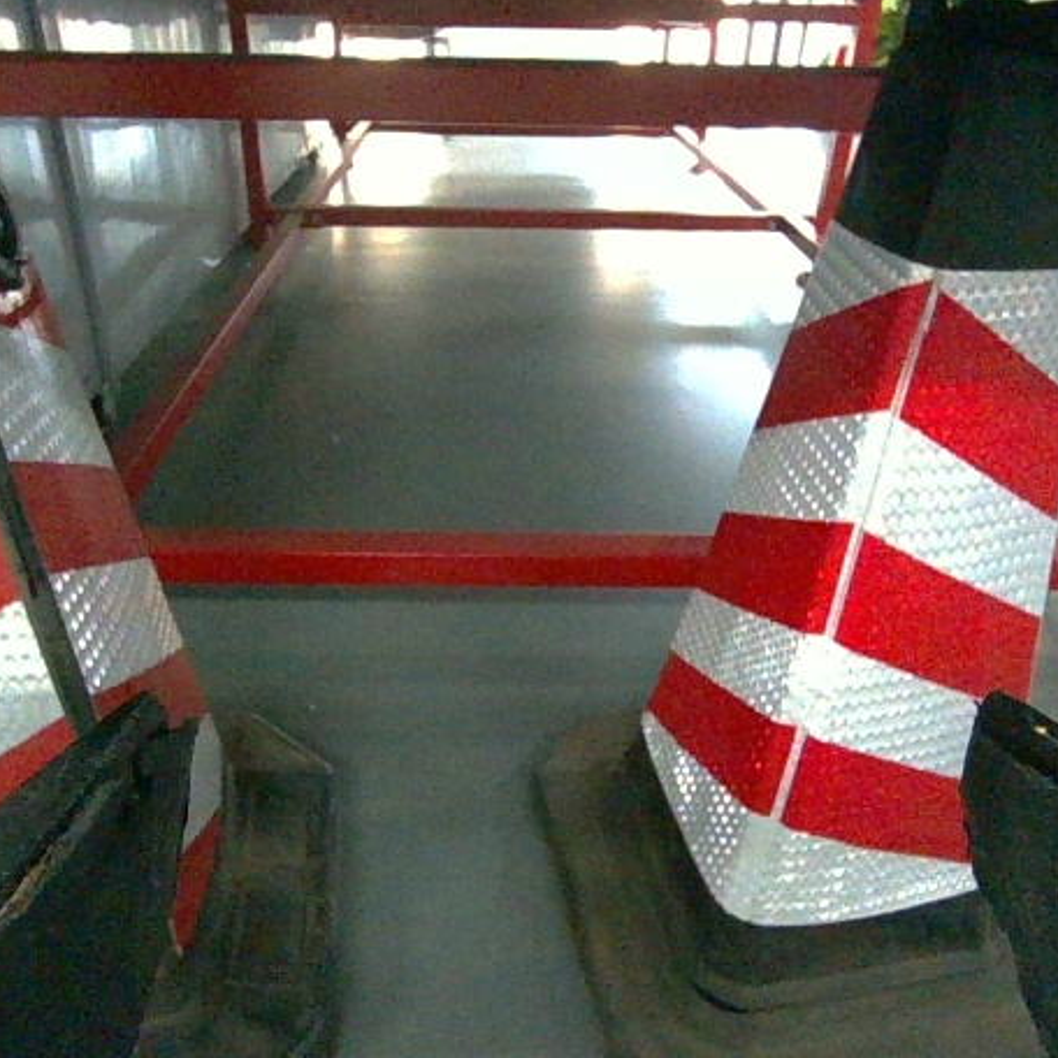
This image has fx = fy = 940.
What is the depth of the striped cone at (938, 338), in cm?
51.7
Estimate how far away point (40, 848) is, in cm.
7.8
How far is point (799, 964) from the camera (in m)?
0.617
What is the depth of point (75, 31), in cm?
124.9
